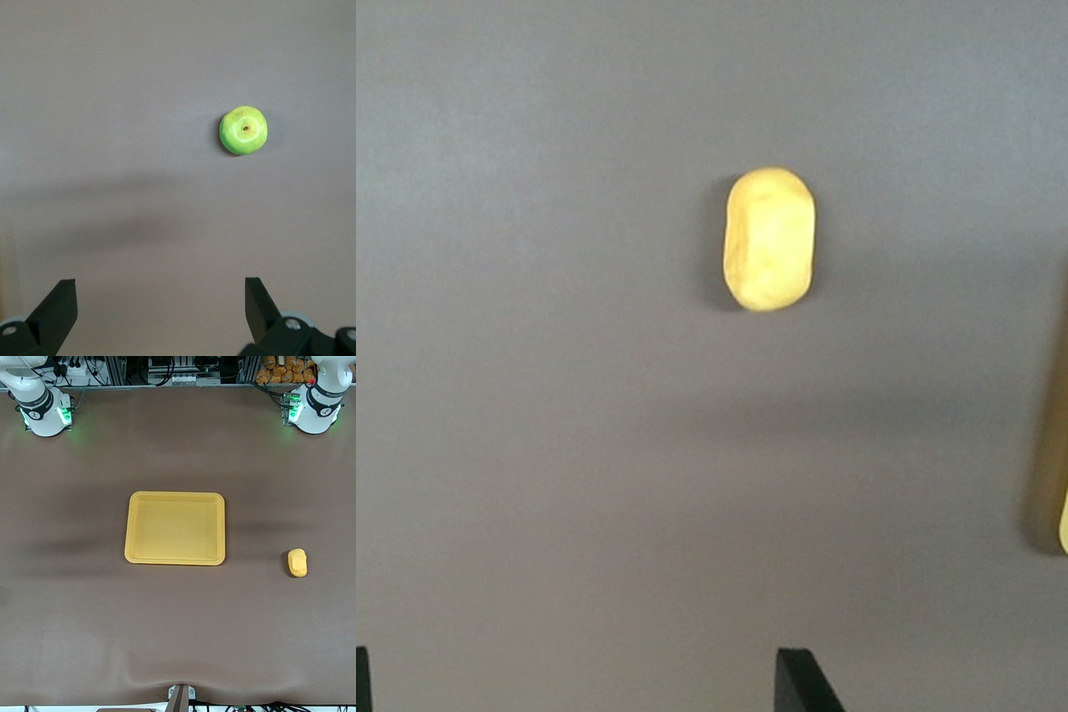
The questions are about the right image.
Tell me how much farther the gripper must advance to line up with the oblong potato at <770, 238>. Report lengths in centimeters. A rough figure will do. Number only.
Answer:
29
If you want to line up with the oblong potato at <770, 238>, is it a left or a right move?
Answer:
right
